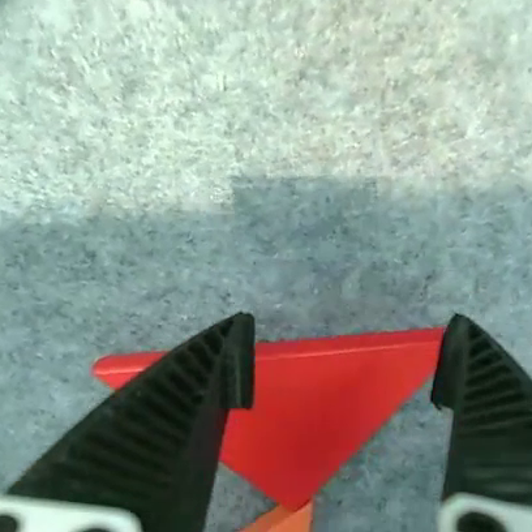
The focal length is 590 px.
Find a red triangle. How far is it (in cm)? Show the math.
Pixel: (326, 393)
Edges: (278, 342), (372, 434)
Size in the image = √((372 − 278)² + (434 − 342)²) = 132 px
Real size ≈ 3.5 cm
Depth = focal length × real size ÷ size in the image = 590 × 3.5 ÷ 132 = 15.6 cm
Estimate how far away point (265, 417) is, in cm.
15.4
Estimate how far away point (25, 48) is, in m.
0.142
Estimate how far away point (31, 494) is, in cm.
7.8
